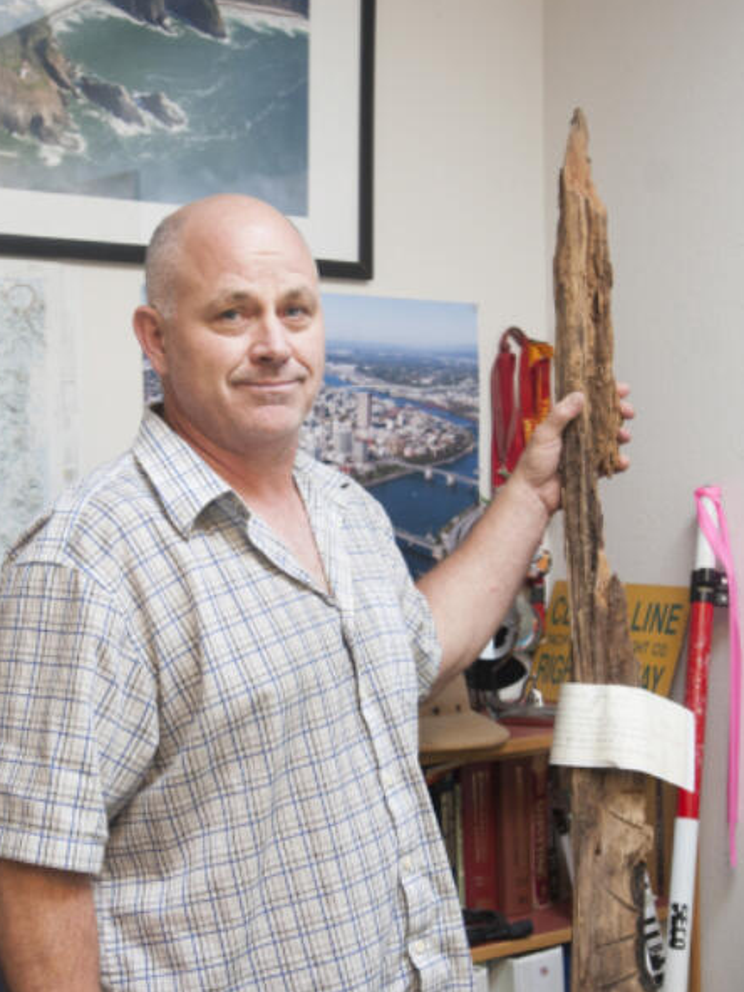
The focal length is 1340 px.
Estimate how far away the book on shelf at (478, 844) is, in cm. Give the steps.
Edge pixels: (479, 763), (482, 908)
True size: about 21.7 cm
Apparent size = sqrt((482 - 479)^2 + (908 - 763)^2) = 145 px
Depth = focal length * true size / apparent size = 1340 * 21.7 / 145 = 200.5 cm
